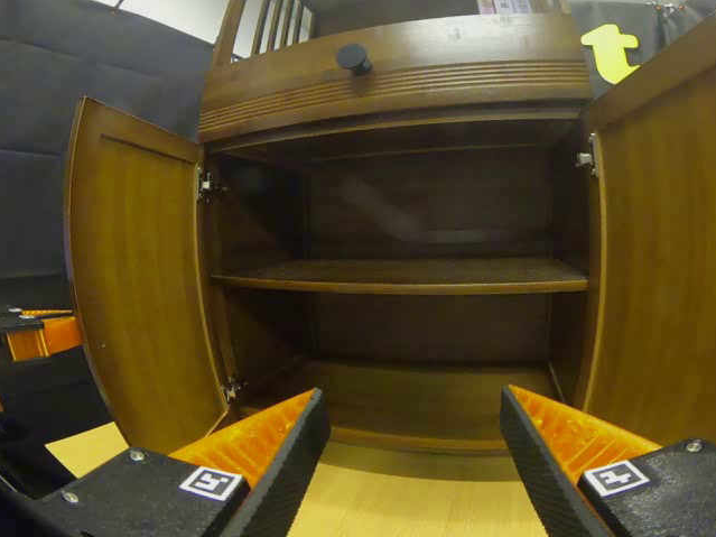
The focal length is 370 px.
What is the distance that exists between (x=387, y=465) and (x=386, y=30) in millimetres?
763

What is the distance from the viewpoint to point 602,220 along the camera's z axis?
30.0 cm

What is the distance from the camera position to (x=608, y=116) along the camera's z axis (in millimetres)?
250

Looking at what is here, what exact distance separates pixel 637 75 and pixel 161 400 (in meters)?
0.712

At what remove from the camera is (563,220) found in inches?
20.03

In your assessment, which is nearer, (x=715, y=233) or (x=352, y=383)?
(x=715, y=233)

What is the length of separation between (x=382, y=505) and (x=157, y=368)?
397 millimetres

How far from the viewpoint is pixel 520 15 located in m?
0.307

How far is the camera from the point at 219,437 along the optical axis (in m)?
0.112

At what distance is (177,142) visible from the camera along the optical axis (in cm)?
44.7

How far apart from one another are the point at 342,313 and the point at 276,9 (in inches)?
33.24

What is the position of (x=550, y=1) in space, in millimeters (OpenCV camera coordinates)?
(266, -440, 327)

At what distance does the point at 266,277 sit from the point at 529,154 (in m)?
0.567

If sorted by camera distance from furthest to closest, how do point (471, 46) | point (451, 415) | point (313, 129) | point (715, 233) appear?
1. point (451, 415)
2. point (313, 129)
3. point (471, 46)
4. point (715, 233)

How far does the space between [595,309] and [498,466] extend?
375mm

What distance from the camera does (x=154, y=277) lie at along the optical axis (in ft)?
1.493

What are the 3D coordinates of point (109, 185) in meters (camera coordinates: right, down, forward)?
(-0.323, -0.105, 0.368)

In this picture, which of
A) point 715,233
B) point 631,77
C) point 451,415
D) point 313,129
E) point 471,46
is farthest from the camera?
point 451,415

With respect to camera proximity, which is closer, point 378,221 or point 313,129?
point 313,129

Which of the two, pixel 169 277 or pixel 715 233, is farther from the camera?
pixel 169 277

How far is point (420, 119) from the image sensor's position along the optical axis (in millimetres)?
377

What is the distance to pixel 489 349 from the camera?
0.754 meters

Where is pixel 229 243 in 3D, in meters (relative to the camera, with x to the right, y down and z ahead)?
(-0.221, -0.043, 0.585)
